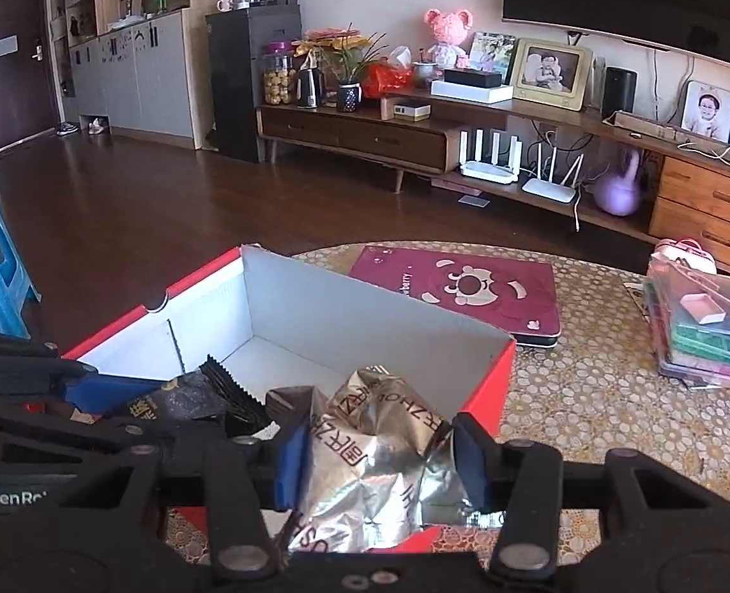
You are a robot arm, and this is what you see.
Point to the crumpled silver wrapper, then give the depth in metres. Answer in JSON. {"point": [371, 449], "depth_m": 0.12}
